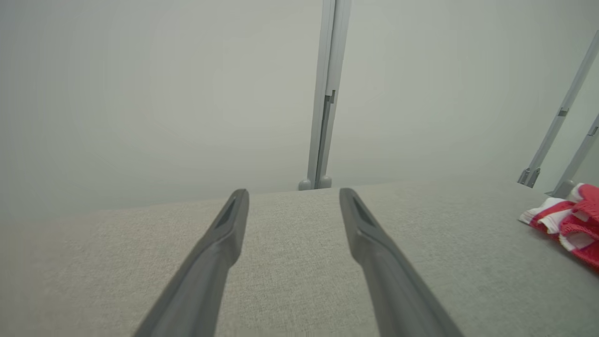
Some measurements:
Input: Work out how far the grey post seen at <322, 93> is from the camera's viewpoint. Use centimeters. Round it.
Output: Around 62 centimeters
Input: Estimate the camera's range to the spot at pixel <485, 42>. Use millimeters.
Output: Around 680 millimeters
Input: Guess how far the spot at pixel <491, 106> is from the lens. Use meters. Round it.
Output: Around 0.80 meters
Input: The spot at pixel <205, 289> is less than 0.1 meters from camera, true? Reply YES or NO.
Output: YES
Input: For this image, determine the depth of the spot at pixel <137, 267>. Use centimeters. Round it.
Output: Around 23 centimeters
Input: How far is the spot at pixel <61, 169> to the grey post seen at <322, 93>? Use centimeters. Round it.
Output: Around 66 centimeters
